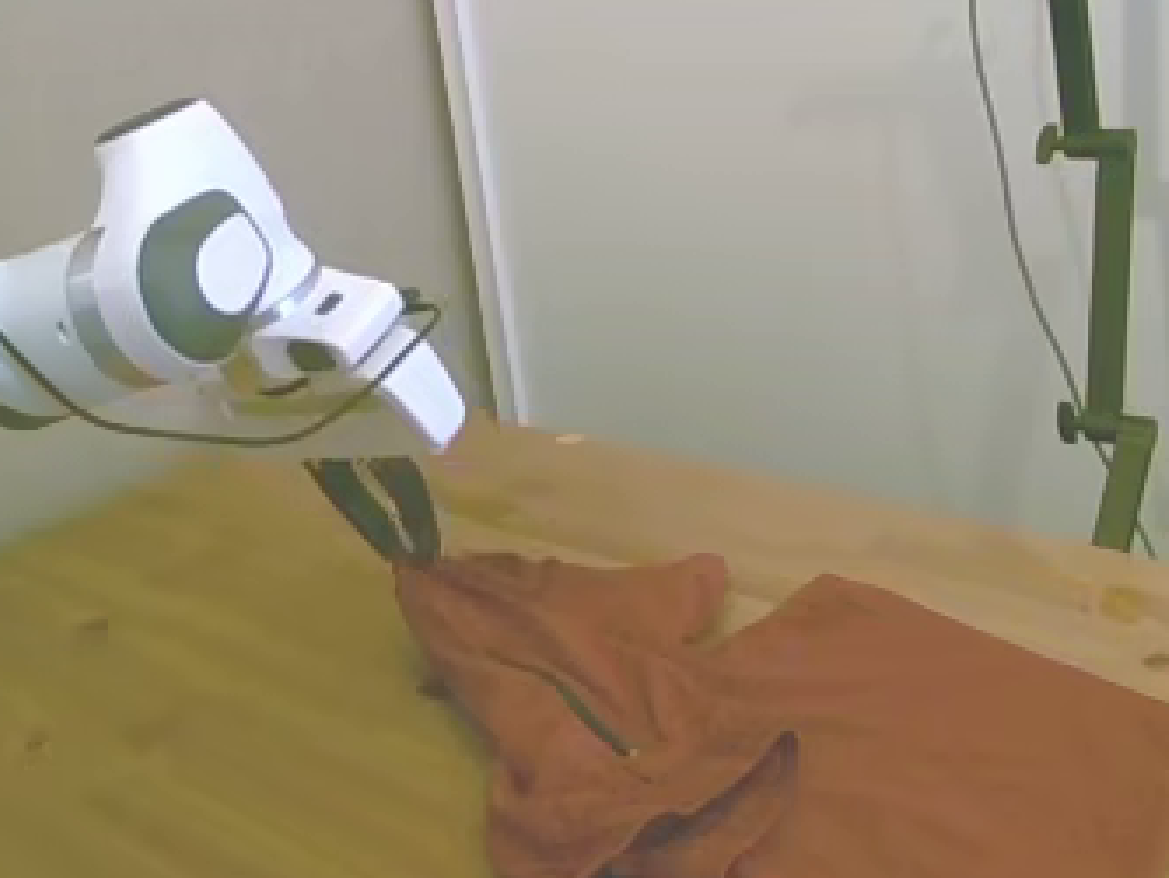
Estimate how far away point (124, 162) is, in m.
0.791
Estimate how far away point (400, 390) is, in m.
0.833
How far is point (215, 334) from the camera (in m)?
0.749
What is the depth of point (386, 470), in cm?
90.5
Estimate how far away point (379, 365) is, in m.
0.834
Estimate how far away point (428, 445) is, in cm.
85.3
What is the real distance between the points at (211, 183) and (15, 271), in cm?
11.9
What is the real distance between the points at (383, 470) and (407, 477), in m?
0.025
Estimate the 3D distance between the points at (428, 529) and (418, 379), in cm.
15.1
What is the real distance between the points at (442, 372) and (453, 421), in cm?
3.1
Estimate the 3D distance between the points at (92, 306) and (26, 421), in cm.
9.9
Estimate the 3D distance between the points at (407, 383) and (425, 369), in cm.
1.7
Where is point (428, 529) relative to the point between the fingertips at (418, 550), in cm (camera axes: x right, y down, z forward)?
0.9, -1.8, -1.7
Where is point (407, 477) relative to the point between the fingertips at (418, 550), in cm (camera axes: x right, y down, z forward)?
-0.3, -5.7, -3.7
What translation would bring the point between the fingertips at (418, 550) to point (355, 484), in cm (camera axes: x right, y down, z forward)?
-4.0, -5.0, -2.6
